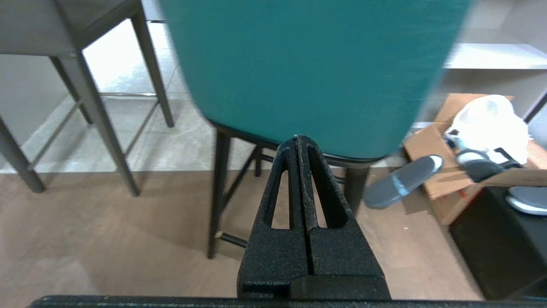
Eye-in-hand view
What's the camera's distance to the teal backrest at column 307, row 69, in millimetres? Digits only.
305
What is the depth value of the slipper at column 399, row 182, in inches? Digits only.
37.5
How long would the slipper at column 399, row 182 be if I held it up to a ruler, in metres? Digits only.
0.297
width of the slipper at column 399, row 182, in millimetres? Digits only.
94
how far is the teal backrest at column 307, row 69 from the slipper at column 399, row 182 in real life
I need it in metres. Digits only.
0.781
